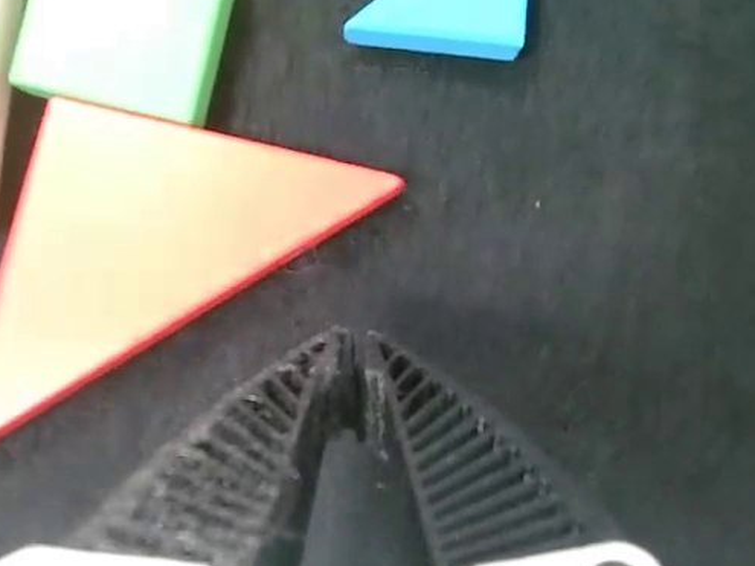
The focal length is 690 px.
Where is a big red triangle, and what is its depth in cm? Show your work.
Pixel: (151, 218)
Opposite edges: (47, 107), (180, 325)
Span in the image = √((180 − 47)² + (325 − 107)²) = 255 px
Physical span ≈ 4.7 cm
Depth = focal length × physical span / span in the image = 690 × 4.7 / 255 = 12.7 cm
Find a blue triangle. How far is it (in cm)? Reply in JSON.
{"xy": [459, 5], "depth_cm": 13.0}
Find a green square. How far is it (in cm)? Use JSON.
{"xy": [127, 12], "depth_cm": 12.9}
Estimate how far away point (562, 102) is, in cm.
13.9
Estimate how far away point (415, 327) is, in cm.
13.5
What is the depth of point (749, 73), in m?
0.141
